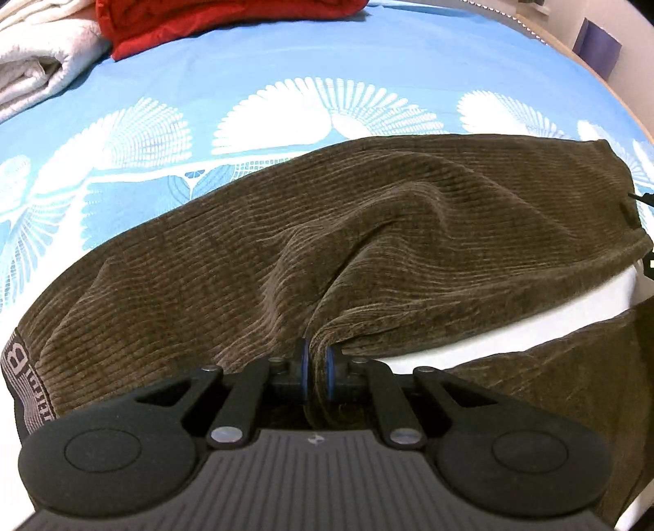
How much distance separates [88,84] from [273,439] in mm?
677

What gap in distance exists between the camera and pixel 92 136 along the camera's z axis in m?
0.295

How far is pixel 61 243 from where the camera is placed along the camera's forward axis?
0.223 metres

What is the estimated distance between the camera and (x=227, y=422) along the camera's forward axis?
64mm

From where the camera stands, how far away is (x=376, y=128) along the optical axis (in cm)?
28.6

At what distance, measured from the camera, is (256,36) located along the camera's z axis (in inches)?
15.99

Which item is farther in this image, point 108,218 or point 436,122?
point 436,122

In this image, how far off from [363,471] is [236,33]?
625 millimetres

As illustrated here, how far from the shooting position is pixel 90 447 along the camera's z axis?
44 mm

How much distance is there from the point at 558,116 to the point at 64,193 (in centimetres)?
73.3

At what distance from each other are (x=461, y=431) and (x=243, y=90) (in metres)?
0.391

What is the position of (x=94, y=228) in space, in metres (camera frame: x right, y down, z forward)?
(-0.213, -0.041, 0.230)

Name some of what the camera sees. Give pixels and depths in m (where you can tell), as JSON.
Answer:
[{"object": "bed sheet", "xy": [285, 53], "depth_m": 0.368}, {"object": "blanket", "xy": [229, 12]}, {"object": "folded quilt", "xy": [37, 61]}, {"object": "pants", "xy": [368, 228]}]

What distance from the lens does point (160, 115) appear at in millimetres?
302

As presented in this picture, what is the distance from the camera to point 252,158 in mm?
264

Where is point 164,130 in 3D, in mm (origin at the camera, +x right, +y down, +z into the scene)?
(-176, -162, 289)

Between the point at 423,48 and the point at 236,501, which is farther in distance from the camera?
the point at 423,48
